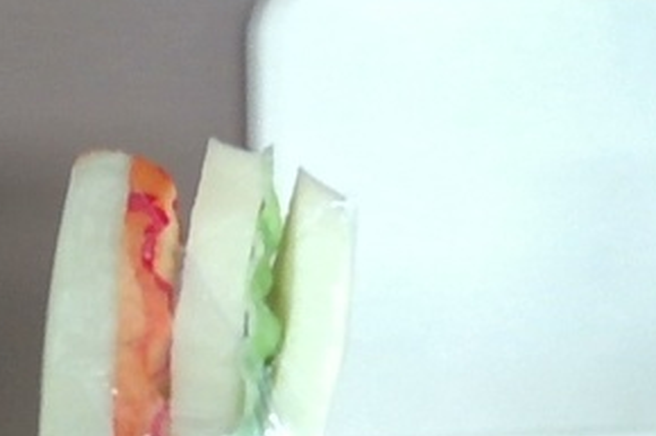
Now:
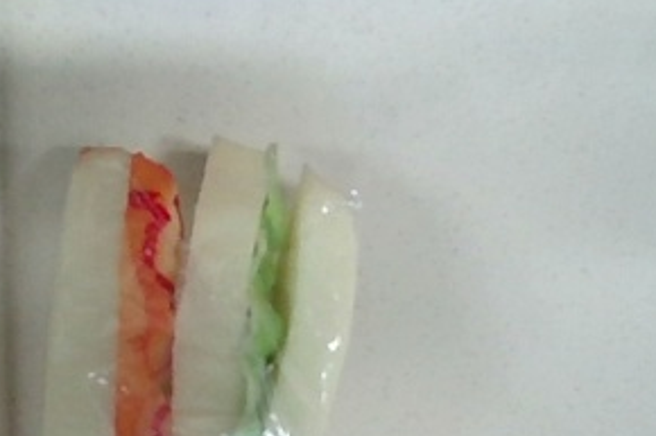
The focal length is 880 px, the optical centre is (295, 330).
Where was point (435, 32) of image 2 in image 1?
[463, 32]
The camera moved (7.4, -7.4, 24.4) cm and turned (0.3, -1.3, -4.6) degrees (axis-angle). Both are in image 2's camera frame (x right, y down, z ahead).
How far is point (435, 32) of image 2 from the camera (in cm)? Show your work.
In image 1: (463, 32)
Lens distortion: small
With the camera's turn undone = (463, 32) rotated by (-0.3, 1.3, 4.6) degrees = (507, 51)
Shift in x = 507 - 435 = 72 px
Pixels from centre = 507 - 295 = 212 px
Depth = (focal length * move right - pixels from centre * move ahead) / shift = (880 * 7.4 - 212 * 24.4) / 72 = (6512 - 5172.8) / 72 = 1339.2 / 72 = 18.6 cm
